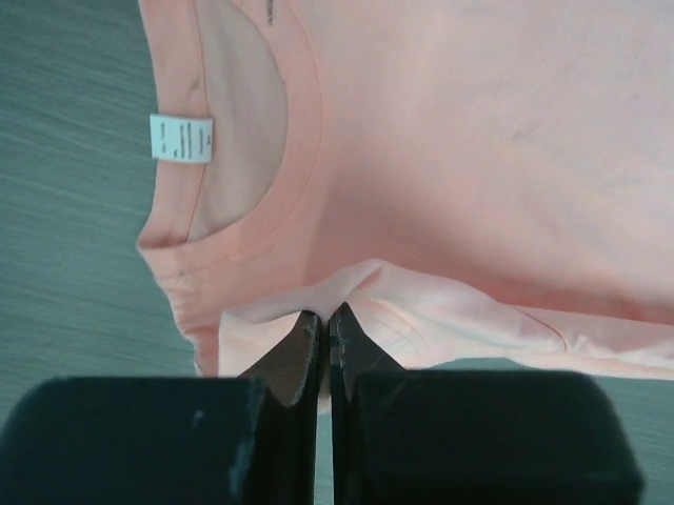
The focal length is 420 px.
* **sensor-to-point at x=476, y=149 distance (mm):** 257
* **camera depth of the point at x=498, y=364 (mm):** 319
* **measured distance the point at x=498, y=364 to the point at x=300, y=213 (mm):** 193
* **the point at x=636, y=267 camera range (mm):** 294
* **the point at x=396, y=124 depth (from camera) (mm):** 249
